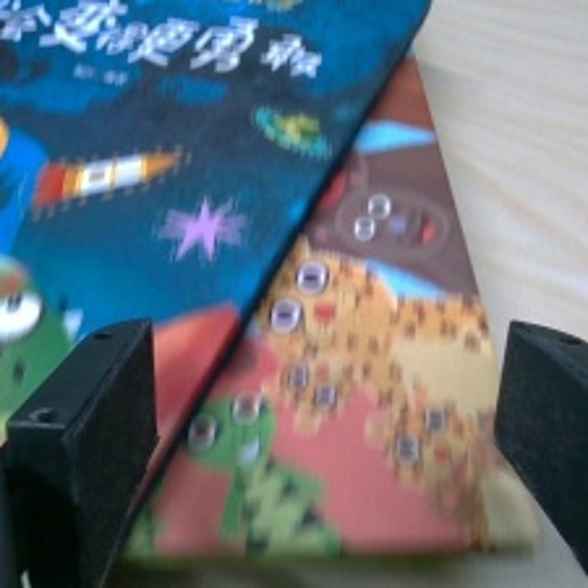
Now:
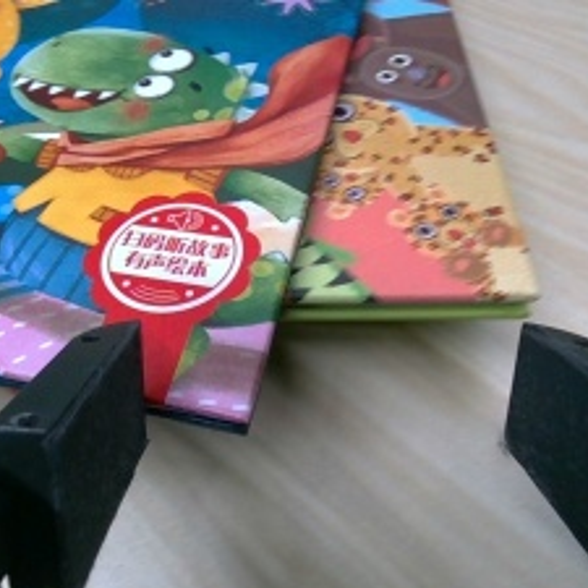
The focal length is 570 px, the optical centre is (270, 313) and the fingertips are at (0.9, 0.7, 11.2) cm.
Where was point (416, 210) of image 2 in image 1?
[397, 420]
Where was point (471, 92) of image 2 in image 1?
[460, 247]
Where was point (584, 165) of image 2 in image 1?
out of view
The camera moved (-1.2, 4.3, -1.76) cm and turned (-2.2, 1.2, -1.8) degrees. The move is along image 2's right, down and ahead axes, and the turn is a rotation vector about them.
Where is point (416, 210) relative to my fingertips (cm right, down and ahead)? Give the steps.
Same point in image 1: (397, 420)
Lens distortion: small
Without the rotation = (397, 420) rotated by (2.2, -1.2, 1.8) degrees = (381, 401)
Parallax in y = 401 - 210 = 191 px
Pixels from centre = 401 - 313 = 88 px
Depth = (focal length * move down - pixels from centre * move ahead) / parallax = (570 * 4.3 - 88 * (-1.76)) / 191 = (2451 - (-154.88)) / 191 = 2605.88 / 191 = 13.6 cm
Right of the camera = (x - centre x) * depth / focal length = (416 - 270) * 13.6 / 570 = 3.5 cm
Down from the camera = (y - centre y) * depth / focal length = (210 - 313) * 13.6 / 570 = -2.5 cm
Offset = (right, down, depth) - fingertips = (3.5, -2.5, 13.6) - (0.9, 0.7, 11.2) = (2.6, -3.2, 2.4) cm
Is that point where the fingertips would close? no
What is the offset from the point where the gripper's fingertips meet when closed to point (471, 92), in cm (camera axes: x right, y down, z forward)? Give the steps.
Same point in image 1: (460, 247)
Lens distortion: small
Without the rotation = (460, 247) rotated by (2.2, -1.2, 1.8) degrees = (450, 231)
Parallax in y = 231 - 92 = 139 px
Pixels from centre = 231 - 313 = -82 px
Depth = (focal length * move down - pixels from centre * move ahead) / parallax = (570 * 4.3 - (-82) * (-1.76)) / 139 = (2451 - 144.32) / 139 = 2306.68 / 139 = 16.6 cm
Right of the camera = (x - centre x) * depth / focal length = (471 - 270) * 16.6 / 570 = 5.9 cm
Down from the camera = (y - centre y) * depth / focal length = (92 - 313) * 16.6 / 570 = -6.4 cm
Offset = (right, down, depth) - fingertips = (5.9, -6.4, 16.6) - (0.9, 0.7, 11.2) = (5.0, -7.1, 5.4) cm
Is that point where the fingertips would close? no
